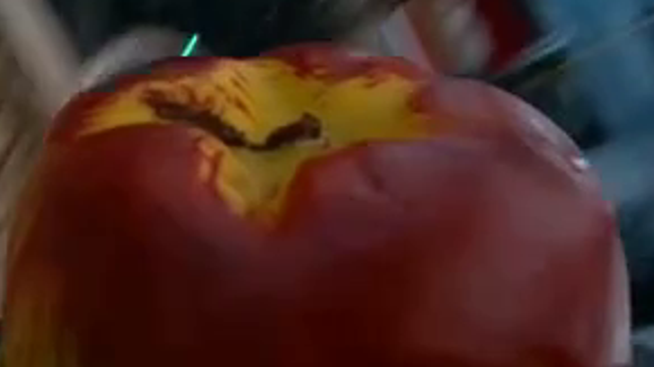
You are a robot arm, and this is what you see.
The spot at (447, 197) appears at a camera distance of 7.5 cm.
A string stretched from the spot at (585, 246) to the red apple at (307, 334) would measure 3.1 cm.
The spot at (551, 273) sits 7.5 cm from the camera.
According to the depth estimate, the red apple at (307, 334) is 6.6 cm from the camera.
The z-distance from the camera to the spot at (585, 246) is 7.8 cm.
